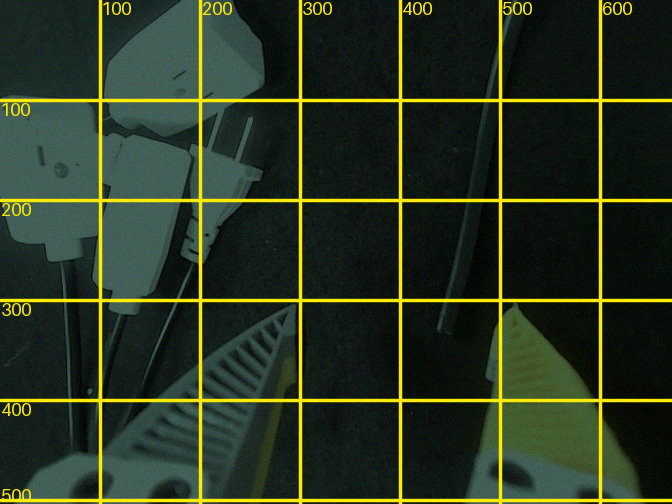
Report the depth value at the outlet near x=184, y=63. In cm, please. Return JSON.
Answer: {"estimate_cm": 15.3}
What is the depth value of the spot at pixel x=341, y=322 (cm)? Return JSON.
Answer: {"estimate_cm": 15.1}
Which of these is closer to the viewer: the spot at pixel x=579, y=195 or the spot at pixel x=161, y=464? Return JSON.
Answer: {"estimate": "spot at pixel x=161, y=464"}
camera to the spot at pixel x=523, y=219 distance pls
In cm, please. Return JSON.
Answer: {"estimate_cm": 13.3}
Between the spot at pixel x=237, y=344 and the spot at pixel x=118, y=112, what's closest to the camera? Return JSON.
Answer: {"estimate": "spot at pixel x=237, y=344"}
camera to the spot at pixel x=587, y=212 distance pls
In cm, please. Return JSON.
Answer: {"estimate_cm": 12.7}
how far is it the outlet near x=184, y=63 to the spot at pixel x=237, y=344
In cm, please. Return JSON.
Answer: {"estimate_cm": 9.5}
